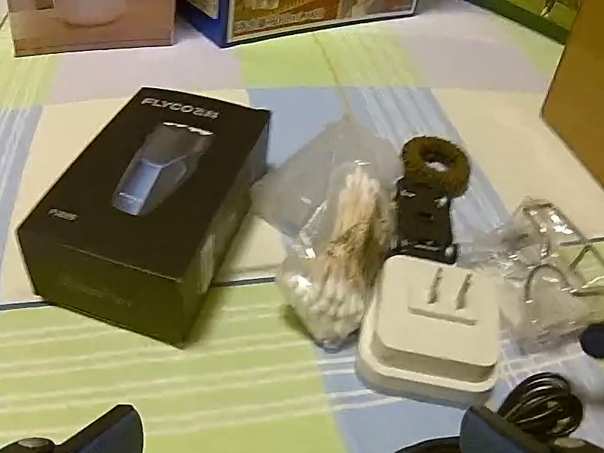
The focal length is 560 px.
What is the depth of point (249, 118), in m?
0.28
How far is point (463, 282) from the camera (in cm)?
24.4
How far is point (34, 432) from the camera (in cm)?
20.3
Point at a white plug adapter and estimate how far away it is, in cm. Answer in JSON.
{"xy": [431, 321], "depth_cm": 23.2}
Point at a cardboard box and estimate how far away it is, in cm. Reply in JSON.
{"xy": [128, 238], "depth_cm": 21.8}
